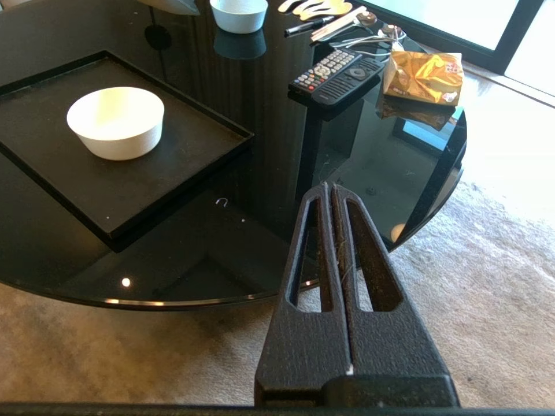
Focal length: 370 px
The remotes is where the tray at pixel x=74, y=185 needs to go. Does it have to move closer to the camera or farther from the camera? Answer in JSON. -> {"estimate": "farther"}
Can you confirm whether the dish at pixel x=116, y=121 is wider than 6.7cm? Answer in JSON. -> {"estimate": true}
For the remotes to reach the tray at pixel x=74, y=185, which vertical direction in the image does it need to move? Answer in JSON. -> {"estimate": "down"}
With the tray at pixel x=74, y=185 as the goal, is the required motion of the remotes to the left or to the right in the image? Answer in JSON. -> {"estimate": "left"}
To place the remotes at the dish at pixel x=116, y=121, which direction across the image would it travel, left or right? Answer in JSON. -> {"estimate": "left"}
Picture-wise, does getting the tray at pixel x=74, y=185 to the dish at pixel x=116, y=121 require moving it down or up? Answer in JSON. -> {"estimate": "up"}
